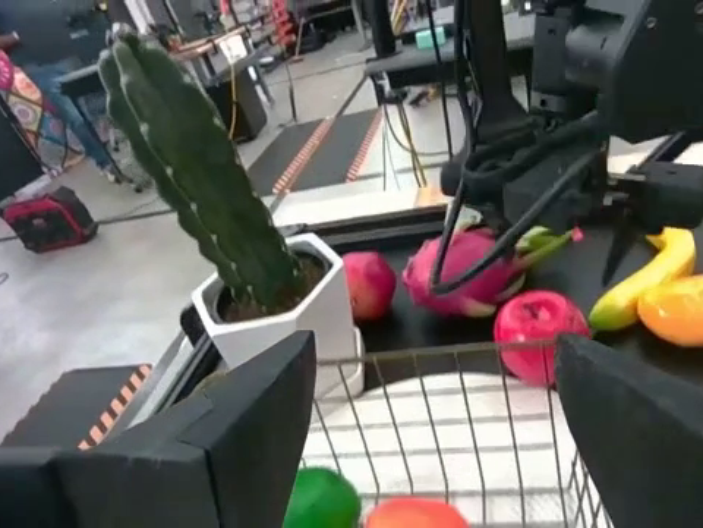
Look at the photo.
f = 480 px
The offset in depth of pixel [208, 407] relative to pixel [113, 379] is -1.989 m.
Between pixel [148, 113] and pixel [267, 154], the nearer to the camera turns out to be pixel [148, 113].
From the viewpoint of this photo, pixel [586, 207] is 0.276 m away.
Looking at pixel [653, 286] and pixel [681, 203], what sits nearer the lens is pixel [681, 203].
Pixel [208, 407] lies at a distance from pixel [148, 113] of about 0.288 m.
